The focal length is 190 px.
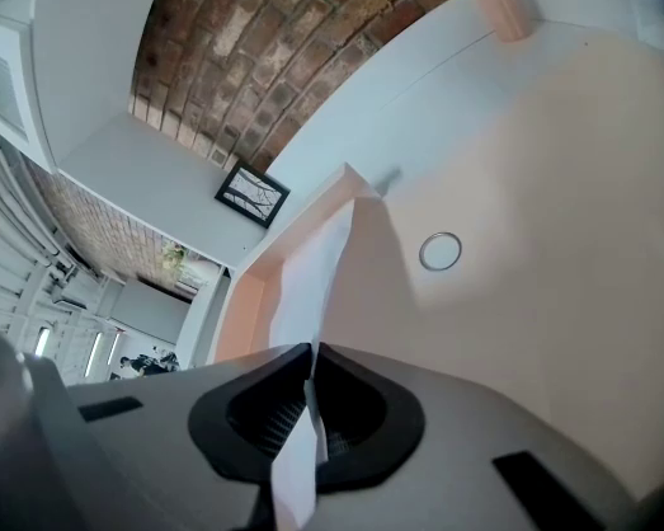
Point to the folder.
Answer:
[311,289]

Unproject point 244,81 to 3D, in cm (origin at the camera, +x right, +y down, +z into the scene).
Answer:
(-18.8, -41.0, 29.5)

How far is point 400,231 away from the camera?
155mm

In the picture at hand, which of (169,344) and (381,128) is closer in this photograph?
(381,128)

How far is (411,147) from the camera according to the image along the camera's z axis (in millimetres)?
188

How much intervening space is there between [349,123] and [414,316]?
0.370 metres

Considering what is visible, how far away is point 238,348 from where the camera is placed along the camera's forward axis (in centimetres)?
18.9

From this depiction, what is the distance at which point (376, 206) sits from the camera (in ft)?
0.606

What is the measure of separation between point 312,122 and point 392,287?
0.364 meters

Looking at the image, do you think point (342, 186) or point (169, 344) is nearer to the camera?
point (342, 186)

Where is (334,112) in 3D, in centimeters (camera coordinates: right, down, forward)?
(1.0, -29.1, 30.5)

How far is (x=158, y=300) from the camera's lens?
165.2cm

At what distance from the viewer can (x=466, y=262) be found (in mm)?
106

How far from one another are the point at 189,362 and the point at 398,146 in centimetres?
102.8

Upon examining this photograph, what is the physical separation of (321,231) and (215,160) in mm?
534

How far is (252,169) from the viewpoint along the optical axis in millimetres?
406

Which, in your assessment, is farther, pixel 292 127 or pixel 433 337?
pixel 292 127

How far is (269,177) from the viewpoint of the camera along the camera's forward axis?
433 millimetres
